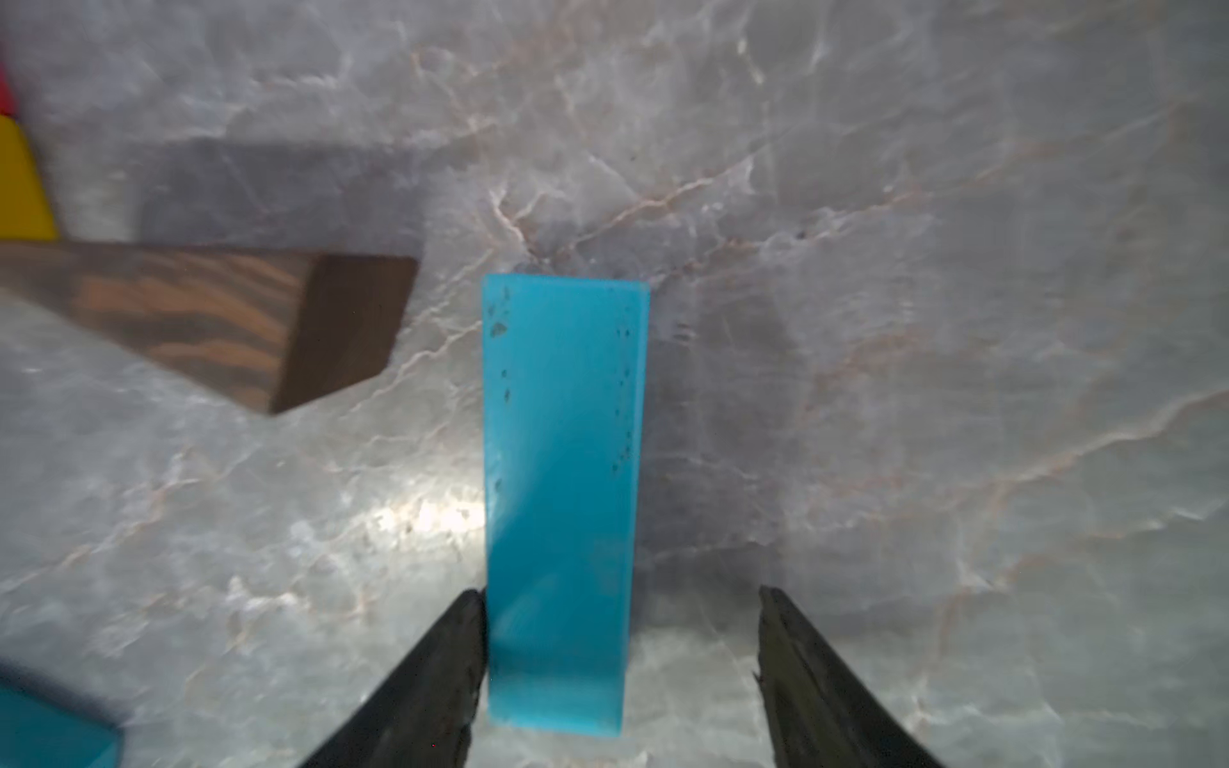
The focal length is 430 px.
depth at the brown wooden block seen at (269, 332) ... 0.067 m.
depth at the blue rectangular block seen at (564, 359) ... 0.076 m.
